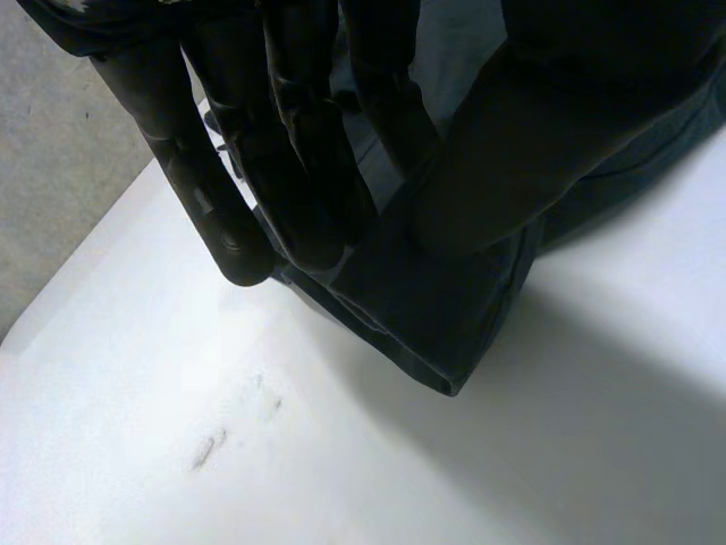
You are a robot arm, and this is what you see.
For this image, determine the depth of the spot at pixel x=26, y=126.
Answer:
The camera is 59.1cm from the spot at pixel x=26, y=126.
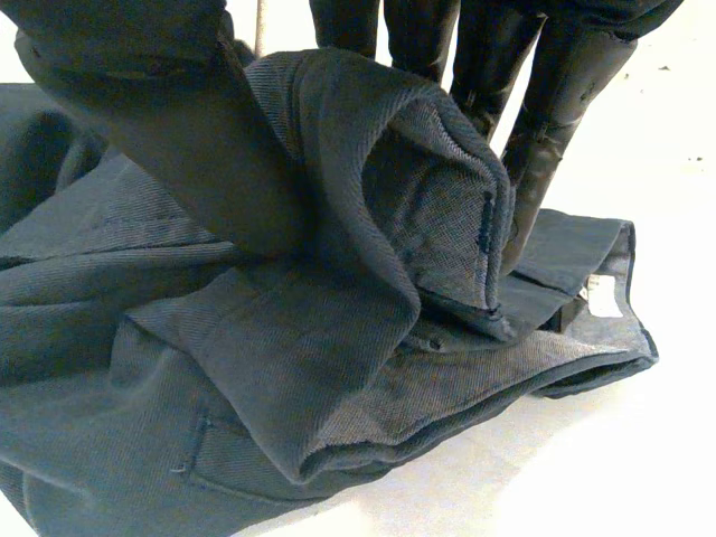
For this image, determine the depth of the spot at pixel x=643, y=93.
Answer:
The camera is 54.5cm from the spot at pixel x=643, y=93.
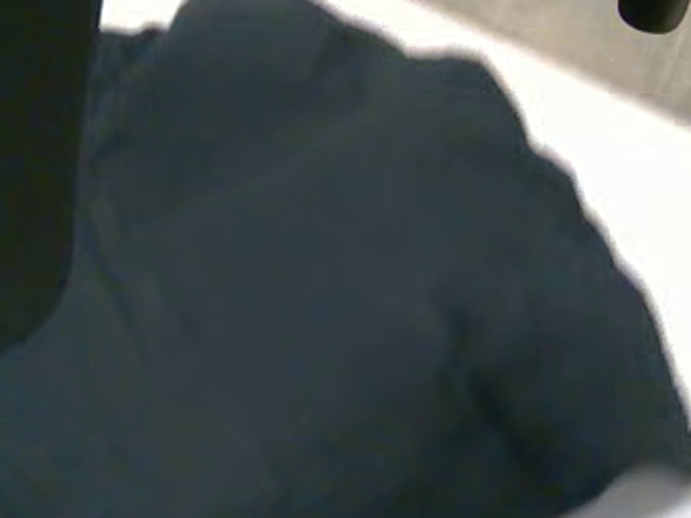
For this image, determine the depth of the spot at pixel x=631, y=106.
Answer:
The camera is 70.2cm from the spot at pixel x=631, y=106.
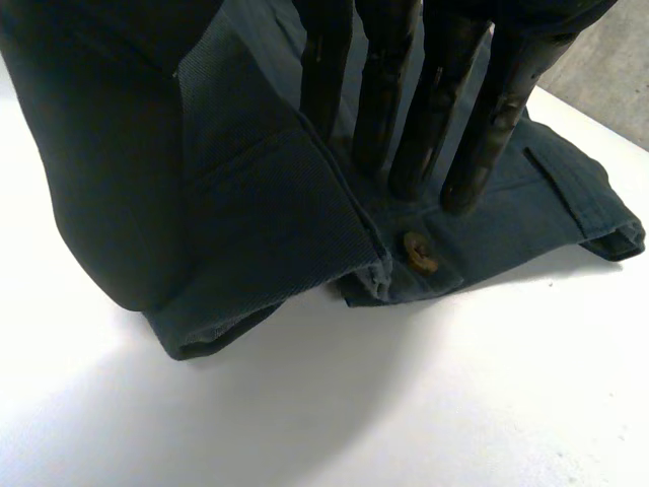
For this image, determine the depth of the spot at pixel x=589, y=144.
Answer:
The camera is 51.1cm from the spot at pixel x=589, y=144.
